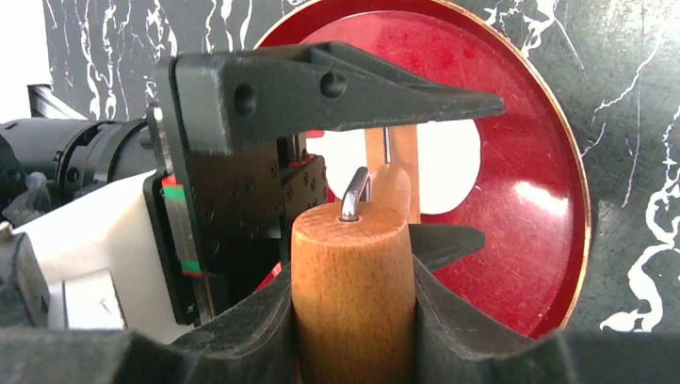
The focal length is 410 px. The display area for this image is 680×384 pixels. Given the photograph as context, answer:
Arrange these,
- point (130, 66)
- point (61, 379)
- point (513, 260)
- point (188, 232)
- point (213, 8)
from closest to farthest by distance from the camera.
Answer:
point (61, 379)
point (188, 232)
point (513, 260)
point (213, 8)
point (130, 66)

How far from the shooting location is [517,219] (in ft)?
0.827

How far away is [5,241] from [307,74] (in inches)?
3.22

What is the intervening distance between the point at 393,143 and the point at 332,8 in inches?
5.31

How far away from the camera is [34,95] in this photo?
63.2 cm

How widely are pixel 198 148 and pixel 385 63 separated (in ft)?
0.322

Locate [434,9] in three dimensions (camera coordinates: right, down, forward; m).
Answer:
(0.057, -0.109, 0.245)

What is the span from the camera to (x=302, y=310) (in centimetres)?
9.2

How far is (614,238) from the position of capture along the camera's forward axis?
0.224m

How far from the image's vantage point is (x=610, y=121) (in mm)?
214

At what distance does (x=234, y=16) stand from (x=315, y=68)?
0.278 m

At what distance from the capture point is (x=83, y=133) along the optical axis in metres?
0.164

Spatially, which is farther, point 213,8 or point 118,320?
point 213,8

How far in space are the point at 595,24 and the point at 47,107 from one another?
0.707m

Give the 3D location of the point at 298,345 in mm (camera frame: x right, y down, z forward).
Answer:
(-10, 39, 102)

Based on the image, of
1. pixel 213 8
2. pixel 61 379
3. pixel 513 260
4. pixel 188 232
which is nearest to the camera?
pixel 61 379

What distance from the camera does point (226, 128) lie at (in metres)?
0.104

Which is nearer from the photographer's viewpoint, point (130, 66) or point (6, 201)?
point (6, 201)

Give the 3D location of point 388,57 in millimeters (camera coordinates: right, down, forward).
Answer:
(33, -91, 281)

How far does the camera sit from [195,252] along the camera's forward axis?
0.121 meters

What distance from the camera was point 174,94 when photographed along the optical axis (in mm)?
104

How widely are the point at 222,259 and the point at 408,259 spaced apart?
2.52 inches

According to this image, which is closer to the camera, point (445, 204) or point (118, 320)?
point (118, 320)
